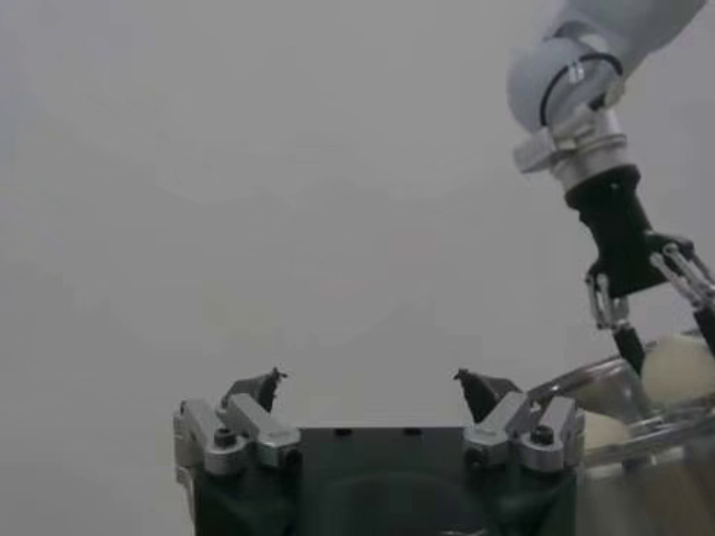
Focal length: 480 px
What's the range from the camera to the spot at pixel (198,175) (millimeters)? Depth: 715 mm.
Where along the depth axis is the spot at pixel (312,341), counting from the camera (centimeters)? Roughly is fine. I'd say 71 cm.
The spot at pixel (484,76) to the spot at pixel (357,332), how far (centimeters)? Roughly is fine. Roughly 47 cm in a straight line.
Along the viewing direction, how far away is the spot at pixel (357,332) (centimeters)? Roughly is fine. About 71 cm.
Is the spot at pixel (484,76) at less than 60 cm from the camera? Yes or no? no
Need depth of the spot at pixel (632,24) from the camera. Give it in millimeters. Around 412 mm.
